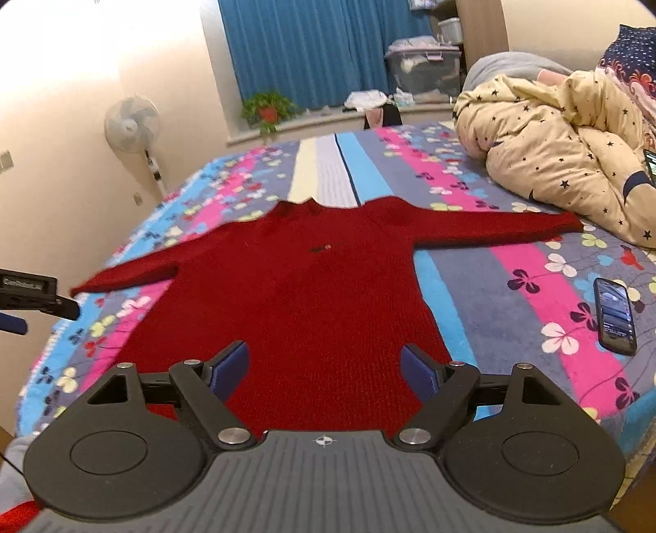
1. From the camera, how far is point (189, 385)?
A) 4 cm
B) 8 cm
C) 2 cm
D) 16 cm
B
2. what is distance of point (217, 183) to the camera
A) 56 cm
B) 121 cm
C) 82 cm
B
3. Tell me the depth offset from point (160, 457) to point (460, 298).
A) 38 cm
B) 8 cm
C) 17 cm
A
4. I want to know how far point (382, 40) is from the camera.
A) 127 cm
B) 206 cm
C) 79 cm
B
